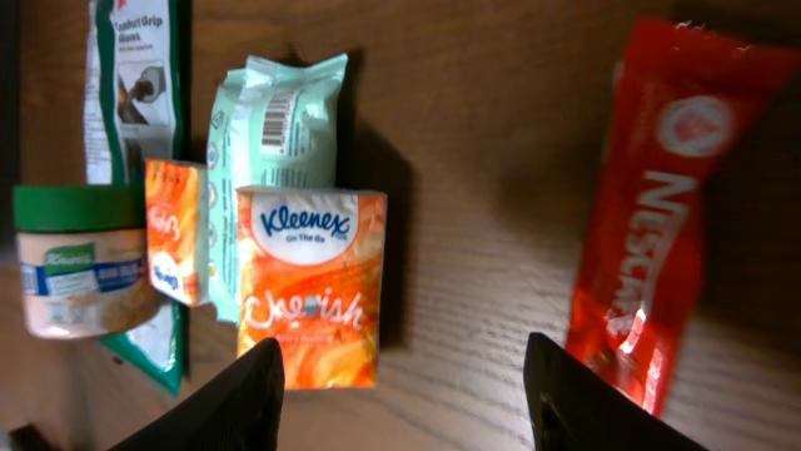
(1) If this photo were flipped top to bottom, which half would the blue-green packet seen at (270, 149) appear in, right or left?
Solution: Left.
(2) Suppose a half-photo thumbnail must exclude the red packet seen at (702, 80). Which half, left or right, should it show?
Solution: Left.
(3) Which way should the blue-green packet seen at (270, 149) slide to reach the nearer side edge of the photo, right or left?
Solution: Left.
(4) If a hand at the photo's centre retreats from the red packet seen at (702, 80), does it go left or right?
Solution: Left.
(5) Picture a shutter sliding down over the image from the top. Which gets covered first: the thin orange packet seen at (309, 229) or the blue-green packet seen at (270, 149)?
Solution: The blue-green packet.
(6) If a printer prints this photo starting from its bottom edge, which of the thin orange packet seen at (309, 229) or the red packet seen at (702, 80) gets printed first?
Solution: The thin orange packet.
